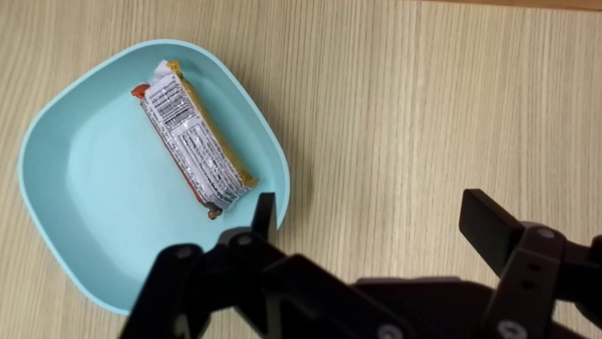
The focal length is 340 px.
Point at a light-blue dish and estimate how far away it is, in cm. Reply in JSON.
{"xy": [117, 184], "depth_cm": 28.6}
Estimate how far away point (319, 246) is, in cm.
27.9
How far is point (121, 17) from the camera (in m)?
0.295
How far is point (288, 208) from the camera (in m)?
0.281
